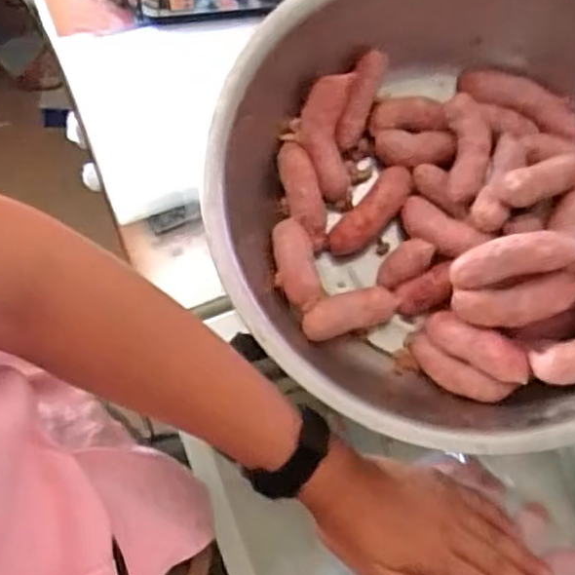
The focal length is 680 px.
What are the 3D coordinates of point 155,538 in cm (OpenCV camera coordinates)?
(-7.4, 14.1, 36.9)

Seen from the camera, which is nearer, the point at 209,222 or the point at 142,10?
the point at 209,222

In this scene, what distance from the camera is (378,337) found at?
560 mm

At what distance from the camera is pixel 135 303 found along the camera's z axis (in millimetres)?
358

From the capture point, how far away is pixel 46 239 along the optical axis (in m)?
0.334

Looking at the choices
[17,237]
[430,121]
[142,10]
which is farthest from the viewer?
[142,10]

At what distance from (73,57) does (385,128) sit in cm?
34.0

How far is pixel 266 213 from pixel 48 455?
294 mm

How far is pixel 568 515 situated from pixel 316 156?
51.2 cm

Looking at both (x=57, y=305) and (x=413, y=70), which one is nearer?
(x=57, y=305)

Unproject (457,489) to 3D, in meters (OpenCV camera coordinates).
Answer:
(0.125, 0.149, 0.482)

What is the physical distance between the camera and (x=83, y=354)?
356mm

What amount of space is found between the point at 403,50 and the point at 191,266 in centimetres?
27.1

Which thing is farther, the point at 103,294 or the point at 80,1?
the point at 80,1

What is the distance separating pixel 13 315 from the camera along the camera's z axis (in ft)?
1.100

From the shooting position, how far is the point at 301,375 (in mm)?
439

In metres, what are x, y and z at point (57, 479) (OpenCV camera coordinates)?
(-0.106, 0.088, 0.305)

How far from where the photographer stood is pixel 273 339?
0.447 meters

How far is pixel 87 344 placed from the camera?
13.90 inches

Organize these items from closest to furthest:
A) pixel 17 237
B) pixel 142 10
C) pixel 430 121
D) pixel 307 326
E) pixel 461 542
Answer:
pixel 17 237, pixel 461 542, pixel 307 326, pixel 430 121, pixel 142 10

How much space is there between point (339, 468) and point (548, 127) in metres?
0.336

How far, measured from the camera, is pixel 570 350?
1.579 feet

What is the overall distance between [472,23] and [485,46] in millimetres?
23
